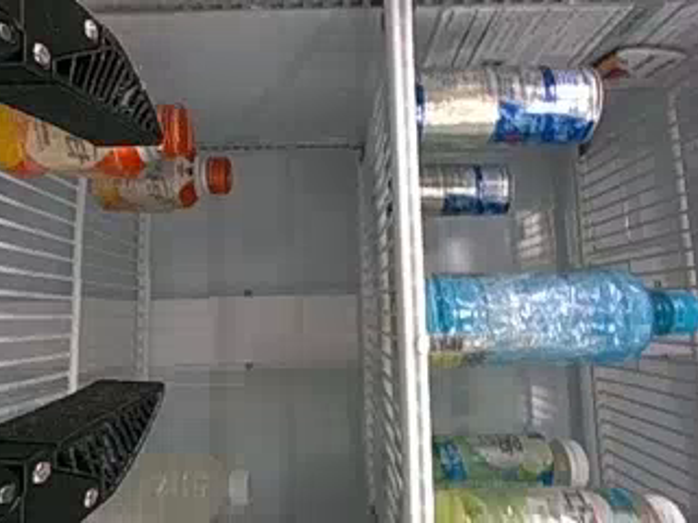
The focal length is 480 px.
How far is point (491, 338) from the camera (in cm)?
30.6
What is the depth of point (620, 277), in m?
0.317
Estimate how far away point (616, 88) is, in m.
0.468
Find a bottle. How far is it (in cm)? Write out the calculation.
Pixel: (583, 314)
Edges: (562, 276), (565, 361)
Span in pixels = √((565 - 562)² + (361 - 276)²) = 85 px
Physical span ≈ 5.6 cm
Distance = focal length × physical span / span in pixels = 480 × 5.6 / 85 = 31.6 cm
